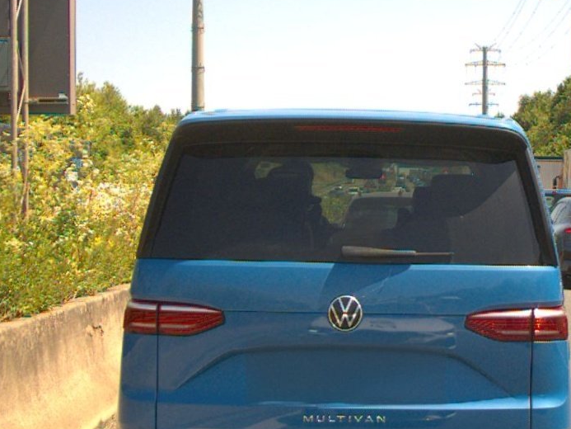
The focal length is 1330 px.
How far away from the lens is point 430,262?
4980 millimetres

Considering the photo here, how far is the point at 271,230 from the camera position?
16.9 feet

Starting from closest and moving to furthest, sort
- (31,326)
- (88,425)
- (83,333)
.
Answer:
(31,326) < (88,425) < (83,333)

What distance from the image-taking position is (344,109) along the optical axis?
5.32 metres

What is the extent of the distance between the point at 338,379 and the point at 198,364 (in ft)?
1.71

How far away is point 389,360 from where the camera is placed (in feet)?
16.5

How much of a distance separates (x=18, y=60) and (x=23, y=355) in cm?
367

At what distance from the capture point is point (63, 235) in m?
9.88

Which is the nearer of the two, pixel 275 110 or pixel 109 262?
pixel 275 110

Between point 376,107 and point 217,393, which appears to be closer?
point 217,393

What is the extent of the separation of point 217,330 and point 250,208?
455 millimetres

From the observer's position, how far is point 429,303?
4.95m

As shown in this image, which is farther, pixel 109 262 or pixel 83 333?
pixel 109 262

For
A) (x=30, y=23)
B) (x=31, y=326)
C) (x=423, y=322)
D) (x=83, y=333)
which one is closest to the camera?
(x=423, y=322)

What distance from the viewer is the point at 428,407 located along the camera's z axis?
4934mm

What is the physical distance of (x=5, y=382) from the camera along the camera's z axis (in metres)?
7.51

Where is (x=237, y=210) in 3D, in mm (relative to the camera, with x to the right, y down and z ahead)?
(-182, -14, 5145)

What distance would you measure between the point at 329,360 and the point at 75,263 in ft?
15.5

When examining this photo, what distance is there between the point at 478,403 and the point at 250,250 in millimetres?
1019

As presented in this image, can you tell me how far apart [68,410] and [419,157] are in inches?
166

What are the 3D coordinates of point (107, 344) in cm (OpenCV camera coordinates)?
(-129, 90, 990)

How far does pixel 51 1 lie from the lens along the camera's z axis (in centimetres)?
1110

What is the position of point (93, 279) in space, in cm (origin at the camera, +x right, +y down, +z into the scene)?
(-138, 44, 979)
